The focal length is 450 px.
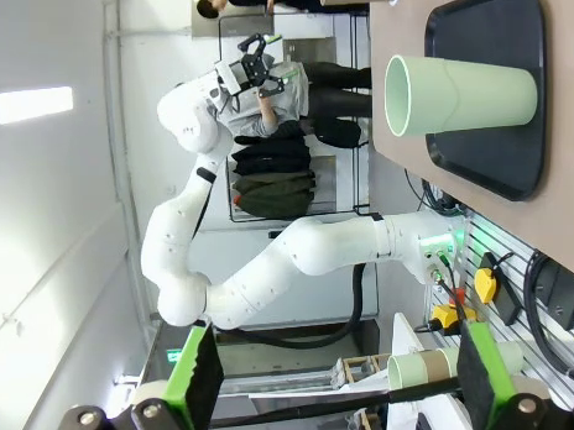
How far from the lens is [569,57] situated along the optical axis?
1.196 ft

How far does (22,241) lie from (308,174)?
264.1 centimetres

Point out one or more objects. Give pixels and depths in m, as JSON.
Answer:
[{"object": "mint cup", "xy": [462, 98], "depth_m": 0.419}]

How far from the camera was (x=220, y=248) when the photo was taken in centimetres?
456.3

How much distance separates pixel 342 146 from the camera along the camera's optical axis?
4.240 metres

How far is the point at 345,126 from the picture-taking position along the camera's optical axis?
4.230 meters

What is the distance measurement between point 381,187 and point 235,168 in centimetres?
141.0

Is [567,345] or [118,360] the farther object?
[118,360]

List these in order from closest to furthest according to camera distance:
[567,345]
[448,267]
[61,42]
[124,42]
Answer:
[567,345] → [448,267] → [61,42] → [124,42]

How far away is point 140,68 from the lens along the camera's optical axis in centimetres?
452.6

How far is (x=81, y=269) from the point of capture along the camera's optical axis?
11.499 feet

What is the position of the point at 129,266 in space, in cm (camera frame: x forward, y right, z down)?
(478.7, -176.1, 57.0)

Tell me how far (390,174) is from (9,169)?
307.2cm

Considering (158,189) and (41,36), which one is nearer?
(41,36)

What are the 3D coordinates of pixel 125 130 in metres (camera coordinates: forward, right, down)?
(4.690, -1.790, -0.919)

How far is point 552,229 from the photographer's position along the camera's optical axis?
432 millimetres

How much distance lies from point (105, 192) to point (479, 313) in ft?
13.274

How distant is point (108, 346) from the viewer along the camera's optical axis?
3955 millimetres
